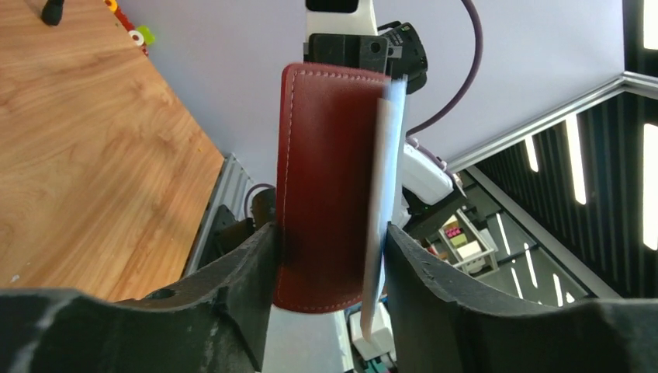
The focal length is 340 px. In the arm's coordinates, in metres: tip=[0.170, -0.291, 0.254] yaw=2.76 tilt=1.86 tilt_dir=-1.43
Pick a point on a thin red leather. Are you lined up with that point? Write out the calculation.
Thin red leather: pixel (330, 93)
Where the gripper would land, going straight down: below the picture
Offset right in the picture ≈ -0.050 m
Offset up in the picture ≈ -0.006 m, after correcting for the viewing angle (in raw pixels, the point is above the landing spot)
Picture right, in the arm's axes = (cos(yaw), sin(yaw)) = (cos(2.76), sin(2.76)) = (-0.928, 0.372)
Picture up, in the arm's axes = (-sin(yaw), cos(yaw)) = (-0.372, -0.928)
Move = offset right × picture right + offset up × picture up = -0.050 × (-0.928, 0.372) + (-0.006) × (-0.372, -0.928) = (0.049, -0.013) m
Target = tip + move = (0.170, -0.291) + (0.049, -0.013) = (0.219, -0.304) m
Distance to move = √(0.049² + (-0.013)²) = 0.051 m
Lined up (within 0.02 m)? 0.051 ≥ 0.02, so no
